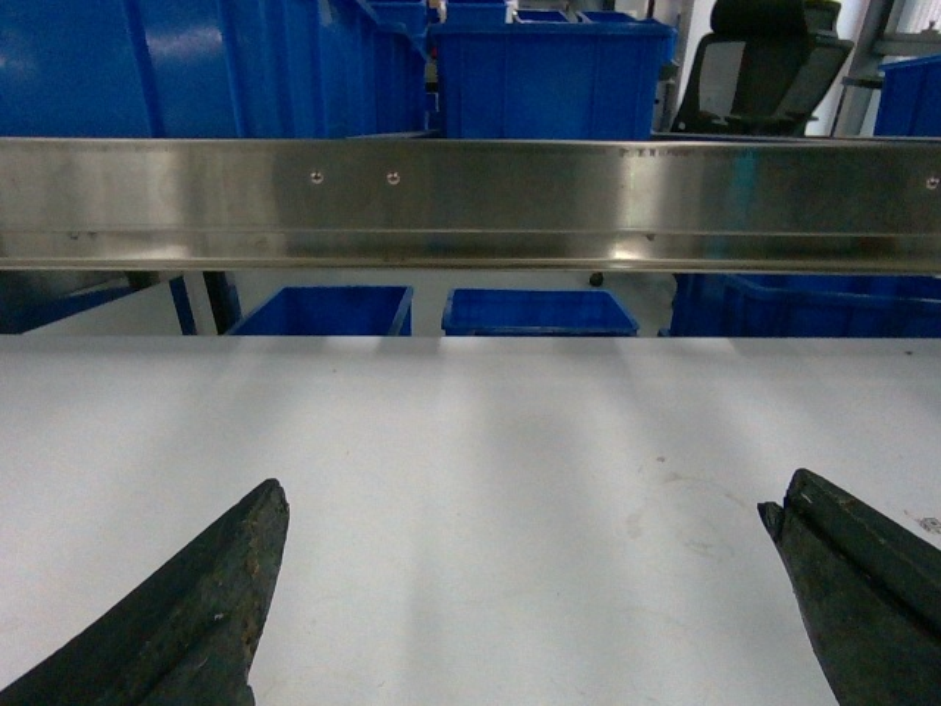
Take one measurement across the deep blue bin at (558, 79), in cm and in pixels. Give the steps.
Actual size: about 32.5 cm
Endpoints: (439, 78), (655, 81)
Size in the image = sqrt((655 - 439)^2 + (81 - 78)^2) = 216 px
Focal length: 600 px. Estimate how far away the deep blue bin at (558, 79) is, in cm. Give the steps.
Distance from the camera = focal length * actual size / size in the image = 600 * 32.5 / 216 = 90.3 cm
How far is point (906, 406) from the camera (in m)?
0.467
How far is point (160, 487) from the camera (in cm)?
37.8
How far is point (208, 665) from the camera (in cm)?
7.6
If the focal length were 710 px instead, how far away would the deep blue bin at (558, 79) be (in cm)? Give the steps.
Distance from the camera = focal length * actual size / size in the image = 710 * 32.5 / 216 = 106.8 cm
